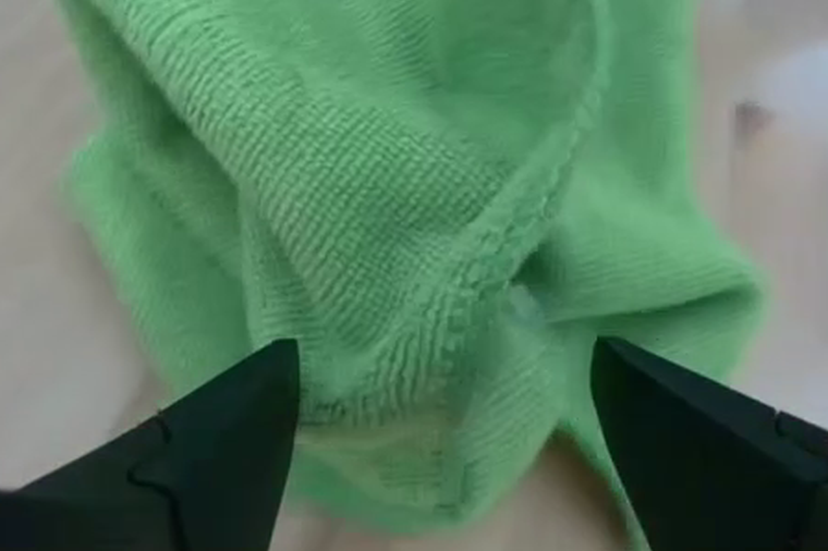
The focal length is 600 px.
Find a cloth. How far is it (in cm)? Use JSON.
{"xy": [379, 182], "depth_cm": 11.9}
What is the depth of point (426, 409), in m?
0.116
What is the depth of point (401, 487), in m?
0.128
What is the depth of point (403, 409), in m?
0.113
